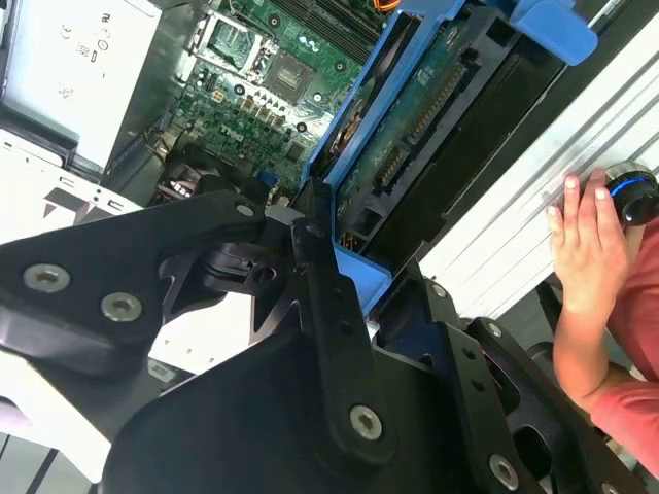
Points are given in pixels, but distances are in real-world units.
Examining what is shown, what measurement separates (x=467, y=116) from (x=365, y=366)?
2.95 inches

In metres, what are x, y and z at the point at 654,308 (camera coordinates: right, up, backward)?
(0.526, -0.104, -0.650)

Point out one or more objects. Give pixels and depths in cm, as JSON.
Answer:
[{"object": "disk", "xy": [412, 114], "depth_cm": 12.2}, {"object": "black-and-blue knob", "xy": [633, 197], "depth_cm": 46.0}]

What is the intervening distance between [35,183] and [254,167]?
10.97 inches

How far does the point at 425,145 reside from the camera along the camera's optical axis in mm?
117

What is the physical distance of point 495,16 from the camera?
10.2 centimetres

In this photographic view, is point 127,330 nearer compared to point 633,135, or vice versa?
point 127,330

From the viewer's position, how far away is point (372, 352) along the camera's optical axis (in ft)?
0.266

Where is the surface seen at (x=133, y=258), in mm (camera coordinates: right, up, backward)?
(-38, -3, -79)

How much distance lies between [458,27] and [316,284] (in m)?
0.086

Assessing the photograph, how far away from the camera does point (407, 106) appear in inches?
5.06

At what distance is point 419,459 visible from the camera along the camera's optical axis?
0.072 meters

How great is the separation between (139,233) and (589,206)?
0.535 meters

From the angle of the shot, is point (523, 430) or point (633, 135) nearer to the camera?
point (523, 430)

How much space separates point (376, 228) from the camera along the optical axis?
0.132m

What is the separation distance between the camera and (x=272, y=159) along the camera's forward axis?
467 mm

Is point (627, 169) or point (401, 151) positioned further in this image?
point (627, 169)

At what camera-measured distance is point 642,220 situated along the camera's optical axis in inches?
18.67
